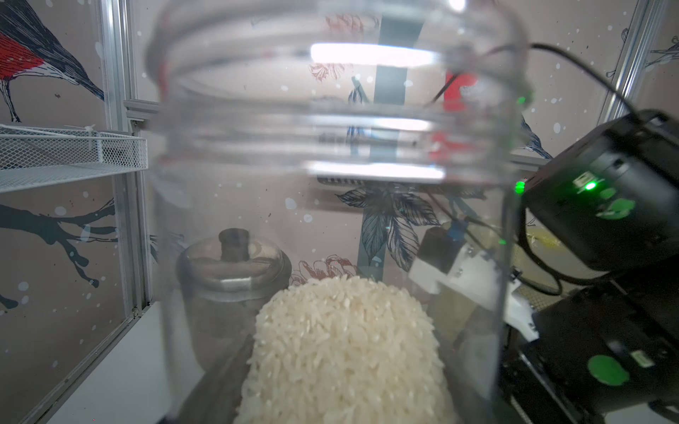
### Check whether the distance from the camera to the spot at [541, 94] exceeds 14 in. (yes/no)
yes

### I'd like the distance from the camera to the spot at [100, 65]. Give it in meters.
It's roughly 0.455 m from the lens.

